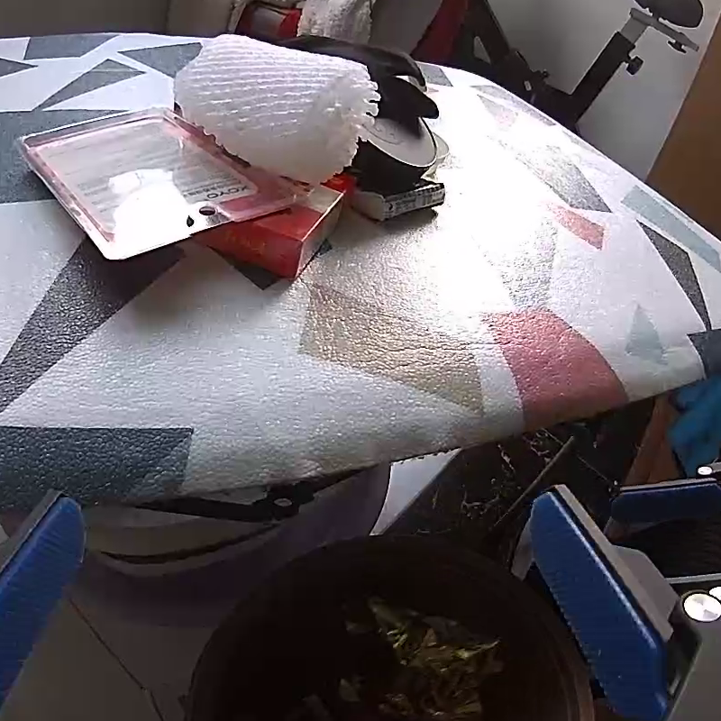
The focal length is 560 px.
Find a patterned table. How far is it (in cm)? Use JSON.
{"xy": [127, 366], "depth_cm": 21.0}
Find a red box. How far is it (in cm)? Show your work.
Position in the image: (280, 235)
Edge pixels: (274, 214), (300, 273)
Apparent span = √((300 - 274)² + (273 - 214)²) = 64 px
Actual span ≈ 3.1 cm
Depth = focal length · actual span / apparent span = 560 · 3.1 / 64 = 27.1 cm
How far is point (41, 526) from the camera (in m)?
0.093
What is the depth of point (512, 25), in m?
1.511
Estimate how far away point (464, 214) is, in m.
0.365
